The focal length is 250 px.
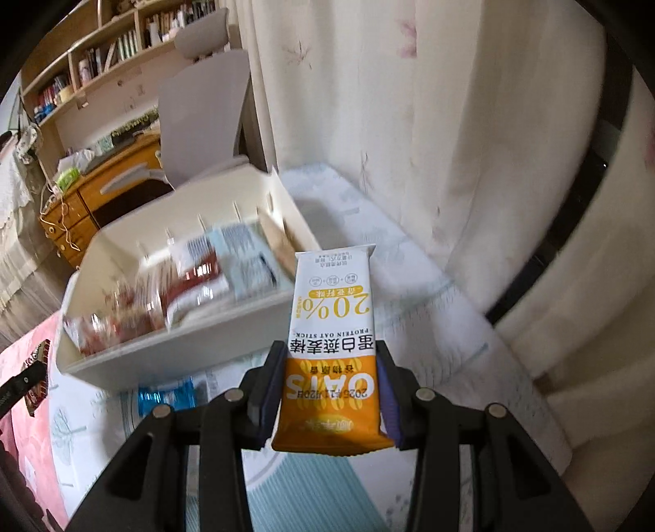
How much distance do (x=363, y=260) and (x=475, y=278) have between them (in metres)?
0.193

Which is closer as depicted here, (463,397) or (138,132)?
(463,397)

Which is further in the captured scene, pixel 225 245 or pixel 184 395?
pixel 225 245

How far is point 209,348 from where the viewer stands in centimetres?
19.7

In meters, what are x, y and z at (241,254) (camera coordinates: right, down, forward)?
(-0.088, -0.029, 0.244)

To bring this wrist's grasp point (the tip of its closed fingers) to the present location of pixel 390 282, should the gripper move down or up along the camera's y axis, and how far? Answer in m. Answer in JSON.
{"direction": "up", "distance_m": 0.037}

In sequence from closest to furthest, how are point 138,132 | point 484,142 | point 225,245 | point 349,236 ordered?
point 484,142 < point 225,245 < point 349,236 < point 138,132

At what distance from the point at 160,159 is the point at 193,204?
790mm

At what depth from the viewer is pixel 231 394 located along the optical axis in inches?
3.01

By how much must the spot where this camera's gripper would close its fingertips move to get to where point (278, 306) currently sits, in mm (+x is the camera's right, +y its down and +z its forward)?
(-39, -18, 57)

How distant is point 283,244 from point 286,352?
0.155 meters

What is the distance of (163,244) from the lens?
343 millimetres

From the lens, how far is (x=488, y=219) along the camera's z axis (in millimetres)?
205

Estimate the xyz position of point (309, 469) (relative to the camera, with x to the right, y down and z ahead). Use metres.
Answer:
(-0.016, 0.158, 0.170)

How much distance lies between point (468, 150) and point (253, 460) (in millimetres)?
320

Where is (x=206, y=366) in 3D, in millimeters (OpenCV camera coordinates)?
(-123, 84, 222)

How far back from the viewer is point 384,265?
1.007 ft

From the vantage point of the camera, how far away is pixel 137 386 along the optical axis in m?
0.200

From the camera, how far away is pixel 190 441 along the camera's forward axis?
61mm

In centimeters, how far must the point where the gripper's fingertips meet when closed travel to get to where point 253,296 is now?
11.3

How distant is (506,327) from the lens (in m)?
0.226

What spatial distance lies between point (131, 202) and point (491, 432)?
171.8 centimetres

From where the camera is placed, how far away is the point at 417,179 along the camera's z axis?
257 millimetres

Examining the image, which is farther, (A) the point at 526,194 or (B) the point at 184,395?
(B) the point at 184,395

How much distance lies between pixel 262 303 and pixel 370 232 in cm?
21.8

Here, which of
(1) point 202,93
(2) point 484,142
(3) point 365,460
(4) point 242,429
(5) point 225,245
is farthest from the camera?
(1) point 202,93

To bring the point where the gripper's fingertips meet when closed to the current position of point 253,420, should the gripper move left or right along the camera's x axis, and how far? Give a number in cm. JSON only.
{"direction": "left", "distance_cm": 2.5}
